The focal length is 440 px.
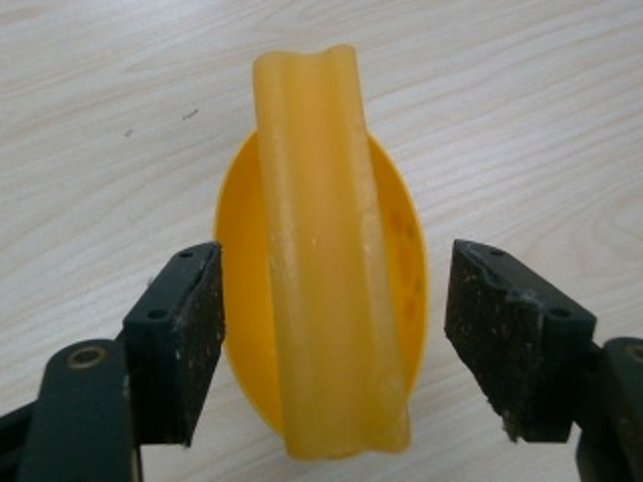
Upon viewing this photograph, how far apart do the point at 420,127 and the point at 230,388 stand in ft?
0.54

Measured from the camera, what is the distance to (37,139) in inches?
8.66

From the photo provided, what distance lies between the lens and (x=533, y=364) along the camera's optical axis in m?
0.07

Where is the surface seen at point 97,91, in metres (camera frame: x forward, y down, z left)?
(0.229, -0.081, 0.121)

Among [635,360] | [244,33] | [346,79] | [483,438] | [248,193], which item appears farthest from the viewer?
[244,33]

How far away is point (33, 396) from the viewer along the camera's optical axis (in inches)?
7.47

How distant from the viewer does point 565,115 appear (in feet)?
0.81

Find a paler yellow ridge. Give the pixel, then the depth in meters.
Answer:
(318, 250), 0.122 meters

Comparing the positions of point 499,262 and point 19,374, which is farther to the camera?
point 19,374

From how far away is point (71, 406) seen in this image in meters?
0.06

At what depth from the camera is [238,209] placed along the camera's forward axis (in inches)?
6.96

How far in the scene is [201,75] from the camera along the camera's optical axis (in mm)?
236

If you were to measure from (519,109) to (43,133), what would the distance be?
25.6cm

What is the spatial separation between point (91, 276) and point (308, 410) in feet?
0.47

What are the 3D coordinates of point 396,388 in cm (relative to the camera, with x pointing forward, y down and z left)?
(11.6, 3.9, -2.0)

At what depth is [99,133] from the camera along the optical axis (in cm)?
22.3

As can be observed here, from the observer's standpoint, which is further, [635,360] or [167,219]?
[167,219]

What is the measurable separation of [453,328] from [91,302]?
0.17 meters
